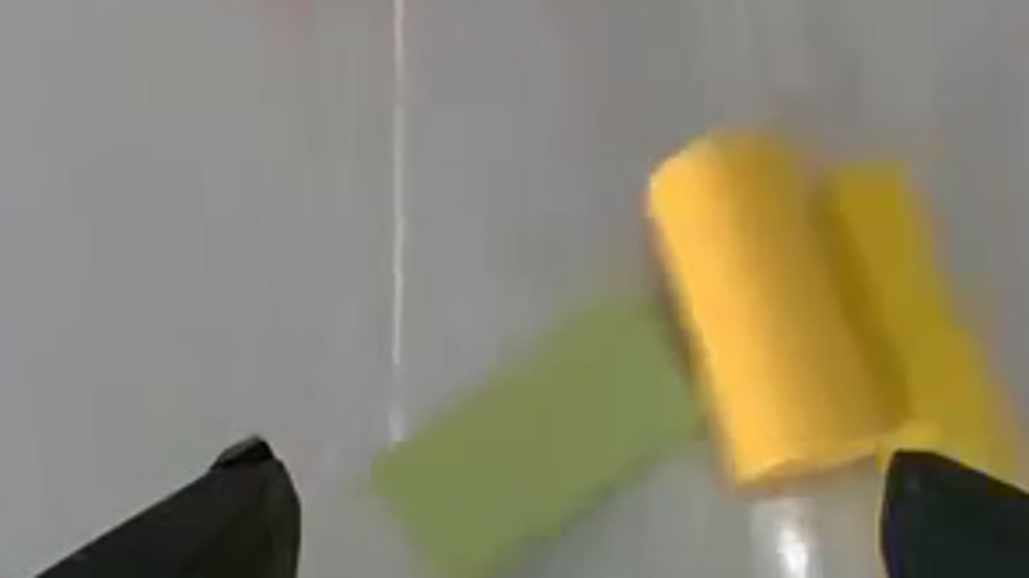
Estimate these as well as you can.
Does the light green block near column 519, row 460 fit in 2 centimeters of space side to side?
No.
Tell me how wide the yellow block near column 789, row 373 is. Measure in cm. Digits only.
2.8
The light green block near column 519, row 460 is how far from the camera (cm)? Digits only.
21.8
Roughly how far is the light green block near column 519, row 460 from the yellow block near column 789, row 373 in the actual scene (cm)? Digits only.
5.5
